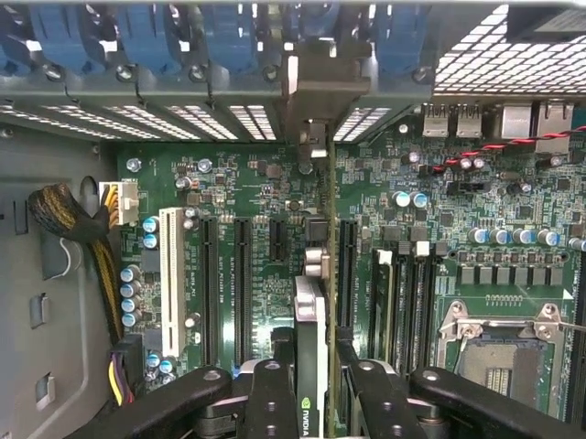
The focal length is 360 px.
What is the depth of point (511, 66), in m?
0.133
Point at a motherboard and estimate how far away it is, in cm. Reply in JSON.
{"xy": [456, 258], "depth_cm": 21.5}
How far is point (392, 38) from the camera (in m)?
0.086
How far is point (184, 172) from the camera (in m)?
0.214
